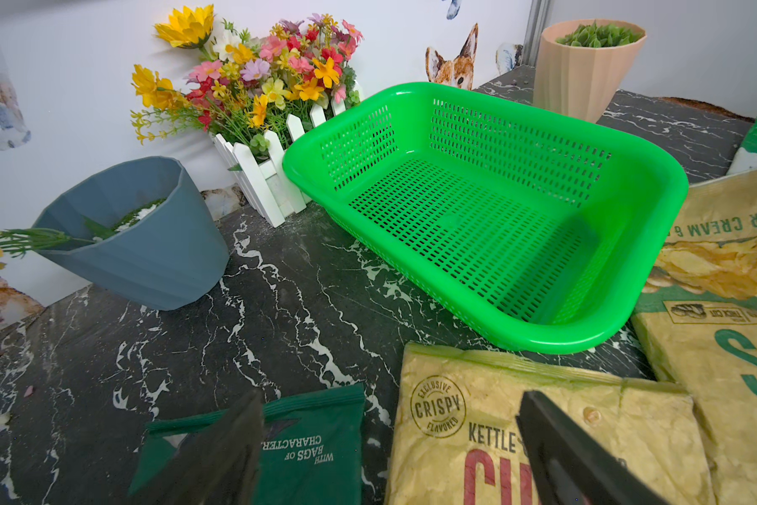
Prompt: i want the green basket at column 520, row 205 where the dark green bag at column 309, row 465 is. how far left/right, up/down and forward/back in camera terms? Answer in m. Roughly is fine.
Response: left: 0.23 meters, down: 0.21 meters and back: 0.17 meters

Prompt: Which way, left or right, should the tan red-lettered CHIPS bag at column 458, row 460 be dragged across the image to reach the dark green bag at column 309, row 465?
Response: left

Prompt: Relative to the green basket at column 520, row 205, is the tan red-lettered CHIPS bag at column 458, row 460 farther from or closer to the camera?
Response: closer

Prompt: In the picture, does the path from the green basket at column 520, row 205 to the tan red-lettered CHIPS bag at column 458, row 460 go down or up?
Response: down

